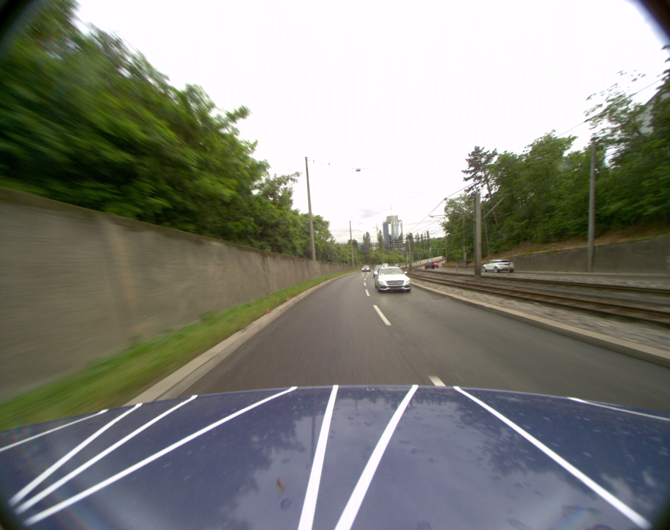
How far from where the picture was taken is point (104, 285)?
3717 mm

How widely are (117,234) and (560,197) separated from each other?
39813 millimetres

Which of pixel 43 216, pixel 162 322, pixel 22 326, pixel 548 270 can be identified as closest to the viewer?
pixel 22 326

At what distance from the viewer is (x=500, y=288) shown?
45.0 ft

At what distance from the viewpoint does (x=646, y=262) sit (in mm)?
17341

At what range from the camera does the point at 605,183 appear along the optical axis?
20.4 meters

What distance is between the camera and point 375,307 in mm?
9084

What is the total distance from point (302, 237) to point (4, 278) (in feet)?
74.9

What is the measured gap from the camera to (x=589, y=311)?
6676 mm

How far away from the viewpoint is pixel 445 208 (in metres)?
57.7

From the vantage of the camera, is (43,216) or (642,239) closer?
(43,216)

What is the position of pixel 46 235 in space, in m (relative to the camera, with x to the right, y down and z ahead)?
(-3.77, -0.42, 3.07)

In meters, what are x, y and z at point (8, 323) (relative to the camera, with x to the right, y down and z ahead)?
(-3.61, 0.62, 2.58)

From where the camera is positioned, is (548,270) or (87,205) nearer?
(87,205)

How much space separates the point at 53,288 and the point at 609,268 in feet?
103

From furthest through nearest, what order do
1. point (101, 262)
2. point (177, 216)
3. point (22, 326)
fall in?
point (177, 216), point (101, 262), point (22, 326)

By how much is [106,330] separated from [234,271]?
4538 millimetres

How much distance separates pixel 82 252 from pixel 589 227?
31927 mm

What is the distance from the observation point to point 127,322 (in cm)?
400

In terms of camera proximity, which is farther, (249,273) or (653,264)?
(653,264)

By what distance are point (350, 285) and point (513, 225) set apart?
30.4m

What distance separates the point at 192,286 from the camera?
5.77m

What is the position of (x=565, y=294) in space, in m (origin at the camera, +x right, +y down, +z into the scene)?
(9.80, 1.15, 10.07)
